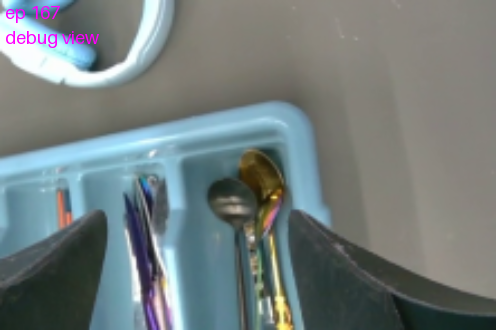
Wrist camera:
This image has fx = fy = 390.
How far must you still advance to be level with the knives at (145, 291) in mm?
about 86 millimeters
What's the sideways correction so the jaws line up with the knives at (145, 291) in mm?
left: 62 millimeters
